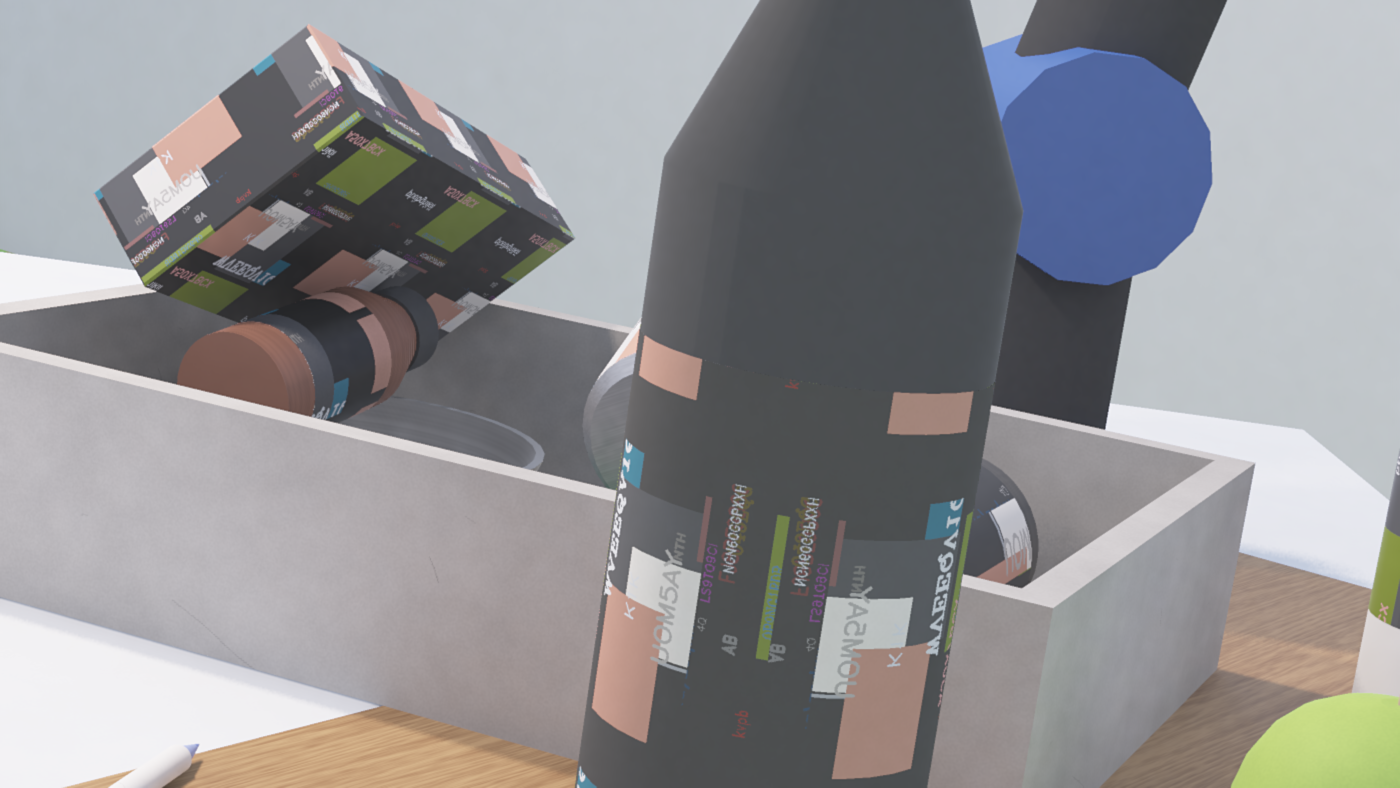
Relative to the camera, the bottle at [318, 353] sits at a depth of eight hundred fifty-four millimetres.
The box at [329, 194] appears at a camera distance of eight hundred fifty-seven millimetres.
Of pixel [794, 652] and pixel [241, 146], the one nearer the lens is pixel [794, 652].
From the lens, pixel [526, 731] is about seven hundred forty-seven millimetres away.
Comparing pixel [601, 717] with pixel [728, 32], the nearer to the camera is pixel [601, 717].
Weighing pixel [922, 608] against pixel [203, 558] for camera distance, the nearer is pixel [922, 608].
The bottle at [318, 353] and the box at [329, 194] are fifty-one millimetres apart.
